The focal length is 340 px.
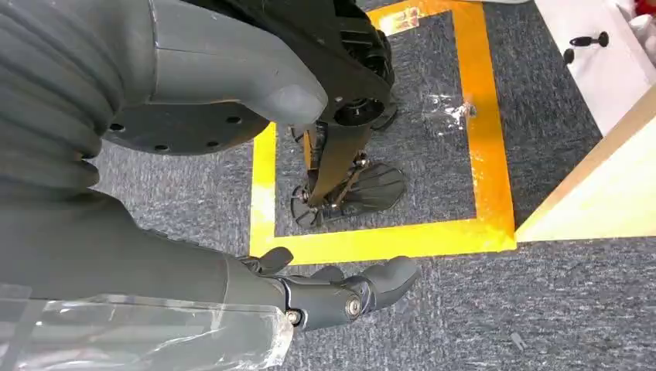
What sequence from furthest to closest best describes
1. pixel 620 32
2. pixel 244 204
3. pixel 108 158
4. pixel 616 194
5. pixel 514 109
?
1. pixel 108 158
2. pixel 244 204
3. pixel 514 109
4. pixel 620 32
5. pixel 616 194

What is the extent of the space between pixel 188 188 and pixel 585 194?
2.756 ft

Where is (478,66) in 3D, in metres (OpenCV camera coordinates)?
(0.314, -0.255, 0.695)

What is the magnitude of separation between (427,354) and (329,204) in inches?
12.94

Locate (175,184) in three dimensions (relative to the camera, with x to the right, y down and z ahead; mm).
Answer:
(-413, -10, 902)

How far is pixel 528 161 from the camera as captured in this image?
614mm

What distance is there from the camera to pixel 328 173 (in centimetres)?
48.1

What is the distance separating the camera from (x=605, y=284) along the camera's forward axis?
53.1 cm

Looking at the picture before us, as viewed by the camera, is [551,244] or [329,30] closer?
[329,30]

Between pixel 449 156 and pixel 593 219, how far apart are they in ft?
0.966

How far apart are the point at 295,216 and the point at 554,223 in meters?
0.484

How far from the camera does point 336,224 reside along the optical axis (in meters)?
0.717

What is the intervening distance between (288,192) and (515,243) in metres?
0.474

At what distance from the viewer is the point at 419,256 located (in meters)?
0.639

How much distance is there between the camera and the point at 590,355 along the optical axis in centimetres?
51.4

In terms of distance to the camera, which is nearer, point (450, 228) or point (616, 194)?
point (616, 194)

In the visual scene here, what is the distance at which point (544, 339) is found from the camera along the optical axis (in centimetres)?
53.9

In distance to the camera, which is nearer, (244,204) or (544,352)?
(544,352)

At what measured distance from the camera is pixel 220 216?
32.71 inches

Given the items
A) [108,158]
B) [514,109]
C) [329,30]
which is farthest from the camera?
[108,158]

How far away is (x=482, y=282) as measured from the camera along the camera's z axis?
1.935ft

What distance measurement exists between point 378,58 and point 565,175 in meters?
0.487

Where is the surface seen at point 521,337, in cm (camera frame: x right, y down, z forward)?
(32.1, 24.8, 55.0)
